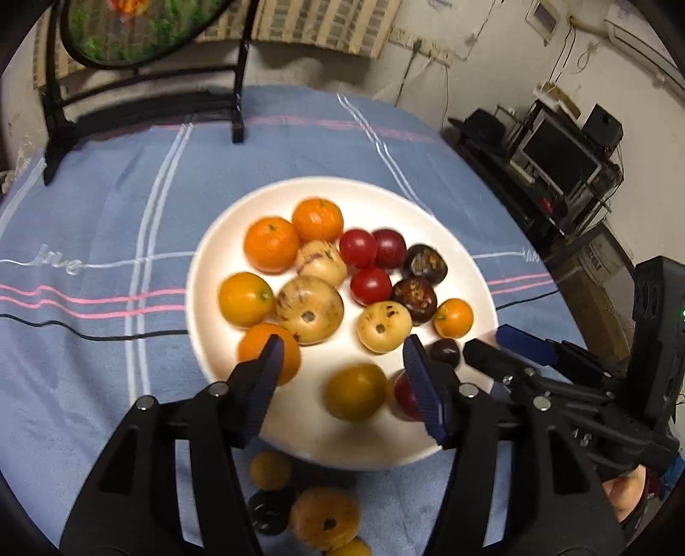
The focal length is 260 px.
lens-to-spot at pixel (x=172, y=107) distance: 28.3 cm
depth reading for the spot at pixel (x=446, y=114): 108.9 cm
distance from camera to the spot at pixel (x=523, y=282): 29.4 cm
